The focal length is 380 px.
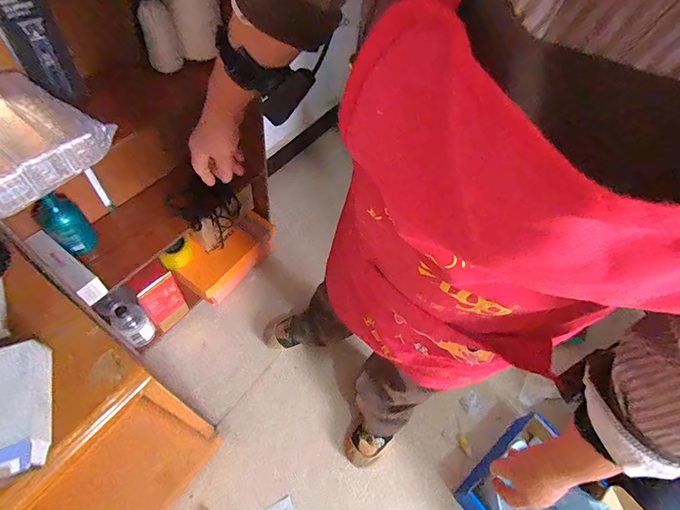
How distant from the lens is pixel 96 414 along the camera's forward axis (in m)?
0.39

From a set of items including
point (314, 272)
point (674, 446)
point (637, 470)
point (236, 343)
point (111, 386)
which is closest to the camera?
point (674, 446)

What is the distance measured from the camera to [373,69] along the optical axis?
0.629 feet

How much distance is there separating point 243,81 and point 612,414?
48.1cm

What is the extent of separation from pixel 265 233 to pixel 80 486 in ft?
2.50

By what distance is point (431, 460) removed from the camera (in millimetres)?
1019

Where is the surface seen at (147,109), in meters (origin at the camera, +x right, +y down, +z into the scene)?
(-0.380, -0.286, 0.749)

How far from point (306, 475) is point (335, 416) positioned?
161 mm

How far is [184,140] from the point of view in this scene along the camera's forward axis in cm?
97.3

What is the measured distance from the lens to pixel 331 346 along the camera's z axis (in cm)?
104.4

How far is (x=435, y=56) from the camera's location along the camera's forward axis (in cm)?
15.7

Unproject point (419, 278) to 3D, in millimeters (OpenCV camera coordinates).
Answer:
(77, 23, 367)

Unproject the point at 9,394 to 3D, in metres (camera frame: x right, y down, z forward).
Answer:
(-0.310, 0.131, 0.356)

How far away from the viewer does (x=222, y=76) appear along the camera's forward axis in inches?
17.41

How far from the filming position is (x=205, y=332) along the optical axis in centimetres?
112.7

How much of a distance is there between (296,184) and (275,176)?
0.299 feet

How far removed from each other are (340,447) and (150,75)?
975 mm

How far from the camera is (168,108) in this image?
30.74 inches

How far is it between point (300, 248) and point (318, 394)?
0.54 m

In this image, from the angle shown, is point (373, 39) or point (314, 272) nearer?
point (373, 39)

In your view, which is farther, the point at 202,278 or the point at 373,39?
the point at 202,278

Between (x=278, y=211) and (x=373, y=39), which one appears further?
(x=278, y=211)

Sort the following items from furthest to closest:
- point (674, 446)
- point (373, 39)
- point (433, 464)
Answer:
point (433, 464) > point (674, 446) > point (373, 39)
